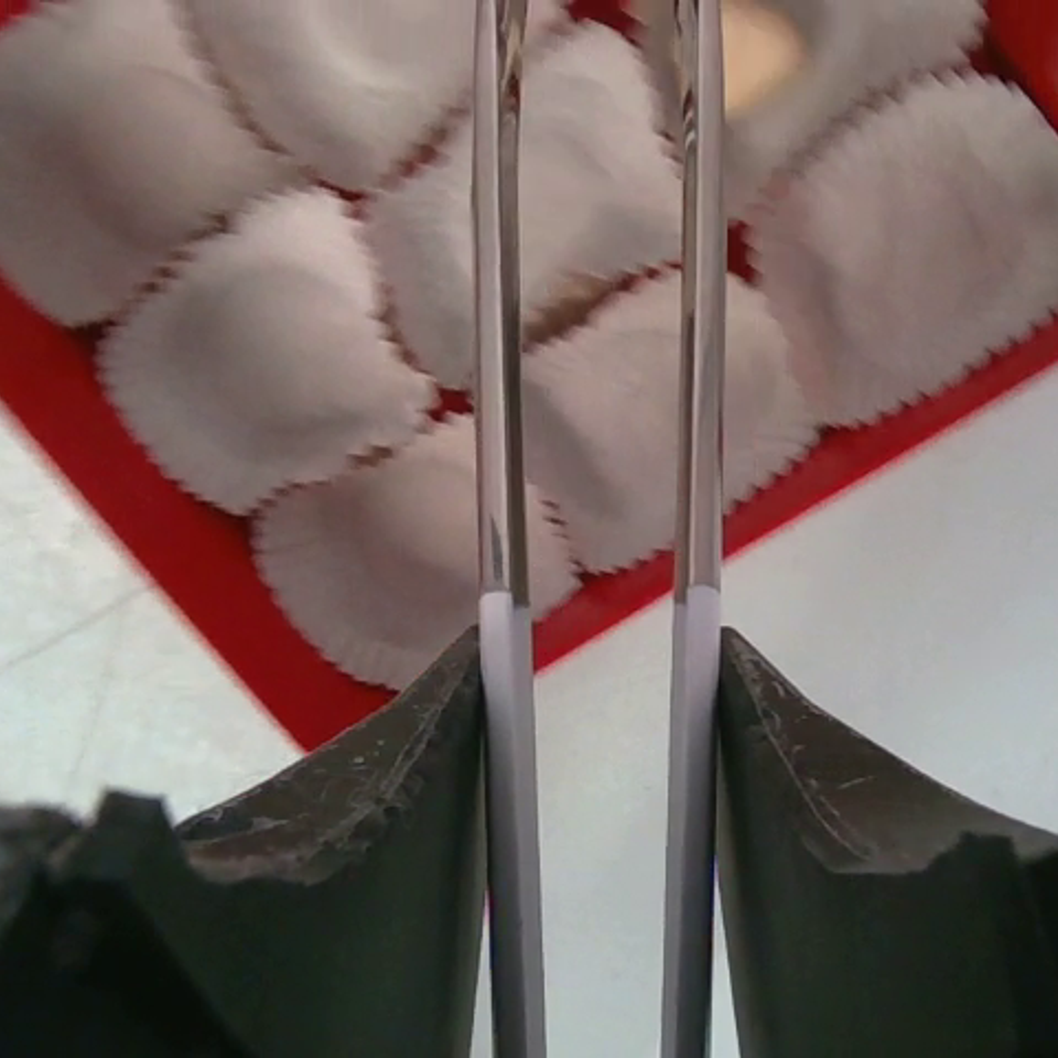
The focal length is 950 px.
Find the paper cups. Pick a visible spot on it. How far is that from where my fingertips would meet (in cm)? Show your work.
Where the fingertips would meet: pixel (598, 644), depth ≈ 14.9 cm
Paper cups: pixel (256, 375), depth ≈ 26.1 cm
Forward = object depth - fingertip depth = 26.1 - 14.9 = 11.2 cm
Right of the fingertips ≈ -9.5 cm
Down from the fingertips ≈ -6.0 cm
Total distance = sqrt(forward^2 + right^2 + down^2) = sqrt(11.2^2 + (-9.5)^2 + (-6.0)^2) = 15.9 cm
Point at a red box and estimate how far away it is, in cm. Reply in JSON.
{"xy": [190, 580], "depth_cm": 24.8}
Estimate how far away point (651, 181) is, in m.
0.24
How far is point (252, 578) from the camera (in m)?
0.28
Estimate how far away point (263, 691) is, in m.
0.25
